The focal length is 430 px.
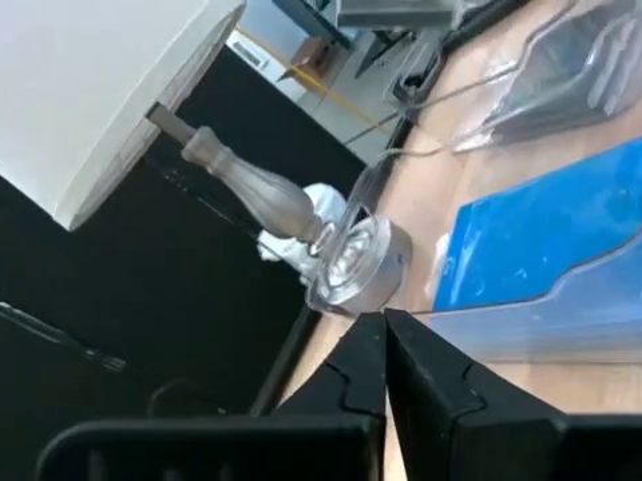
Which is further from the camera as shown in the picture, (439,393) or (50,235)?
(50,235)

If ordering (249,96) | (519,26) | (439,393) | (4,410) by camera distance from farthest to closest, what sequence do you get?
1. (249,96)
2. (4,410)
3. (519,26)
4. (439,393)

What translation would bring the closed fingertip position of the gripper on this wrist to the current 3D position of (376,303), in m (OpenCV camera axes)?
(0.045, 0.047, 0.350)

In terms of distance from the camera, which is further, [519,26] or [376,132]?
[376,132]

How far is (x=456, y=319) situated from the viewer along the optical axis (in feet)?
0.904

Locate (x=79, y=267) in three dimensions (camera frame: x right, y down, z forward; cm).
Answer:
(-96.8, 11.1, 177.2)

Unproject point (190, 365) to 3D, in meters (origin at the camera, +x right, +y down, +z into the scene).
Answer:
(-0.582, 0.560, 1.954)

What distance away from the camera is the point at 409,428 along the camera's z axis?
0.082 meters

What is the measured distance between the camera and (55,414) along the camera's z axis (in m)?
1.710

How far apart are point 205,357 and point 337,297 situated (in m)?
1.674

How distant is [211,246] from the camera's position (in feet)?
6.654

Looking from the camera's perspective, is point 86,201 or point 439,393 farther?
point 86,201

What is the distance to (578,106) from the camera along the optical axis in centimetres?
37.4

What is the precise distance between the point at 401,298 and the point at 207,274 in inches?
66.20

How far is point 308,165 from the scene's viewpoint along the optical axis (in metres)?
2.201

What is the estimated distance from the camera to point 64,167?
37.0 centimetres

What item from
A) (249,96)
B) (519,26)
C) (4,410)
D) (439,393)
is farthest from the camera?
(249,96)

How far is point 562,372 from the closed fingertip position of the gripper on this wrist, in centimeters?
21.4

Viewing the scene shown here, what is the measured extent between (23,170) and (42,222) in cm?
158.1

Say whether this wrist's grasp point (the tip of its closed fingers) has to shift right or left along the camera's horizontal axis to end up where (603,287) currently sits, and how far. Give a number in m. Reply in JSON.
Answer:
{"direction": "right", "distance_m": 0.148}

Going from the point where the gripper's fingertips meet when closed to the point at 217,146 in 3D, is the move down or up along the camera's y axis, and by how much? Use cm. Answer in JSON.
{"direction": "up", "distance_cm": 11.1}

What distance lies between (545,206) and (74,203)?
0.379 metres

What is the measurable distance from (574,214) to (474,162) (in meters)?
0.208

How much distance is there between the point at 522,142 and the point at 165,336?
5.901 feet

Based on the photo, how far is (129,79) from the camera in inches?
13.52

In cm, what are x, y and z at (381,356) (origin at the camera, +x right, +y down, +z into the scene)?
(1.1, 2.1, 7.8)

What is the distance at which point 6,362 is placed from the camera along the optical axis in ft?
5.416
